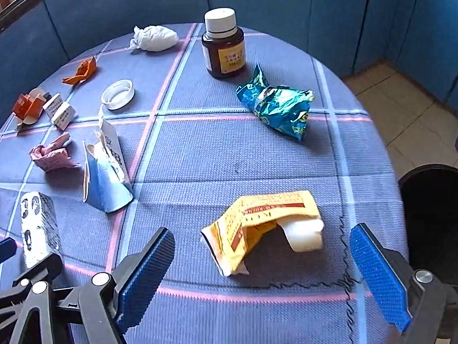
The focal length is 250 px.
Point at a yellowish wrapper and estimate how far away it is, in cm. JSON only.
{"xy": [252, 216], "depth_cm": 12.7}
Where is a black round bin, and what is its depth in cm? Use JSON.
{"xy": [455, 227], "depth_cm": 29.6}
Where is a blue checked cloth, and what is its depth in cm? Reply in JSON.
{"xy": [296, 331], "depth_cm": 12.0}
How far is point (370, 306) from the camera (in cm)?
12.4
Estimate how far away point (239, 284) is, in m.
0.14
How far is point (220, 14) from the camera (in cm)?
20.3
